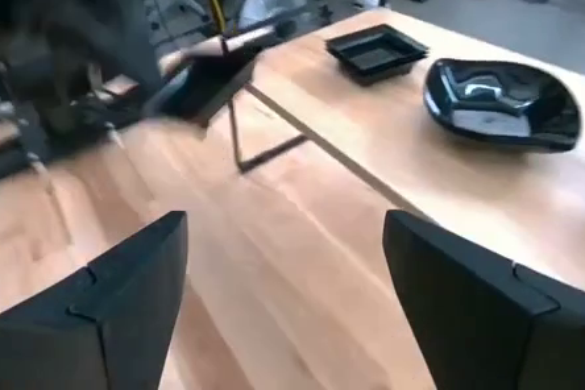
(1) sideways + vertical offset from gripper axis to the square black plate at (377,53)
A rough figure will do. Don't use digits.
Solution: right: nine centimetres, up: one centimetre
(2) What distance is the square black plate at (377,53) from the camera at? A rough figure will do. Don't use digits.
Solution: thirty-six centimetres
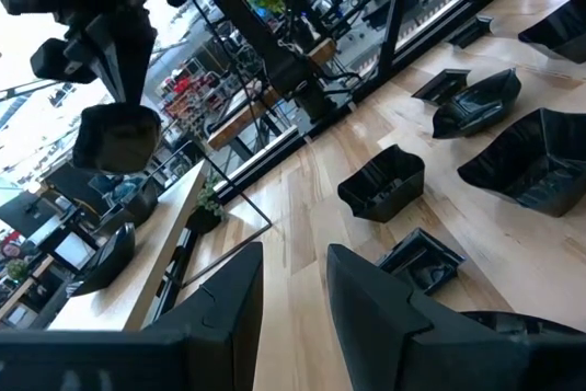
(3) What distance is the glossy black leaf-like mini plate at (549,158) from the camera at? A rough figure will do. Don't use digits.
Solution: thirty-one centimetres
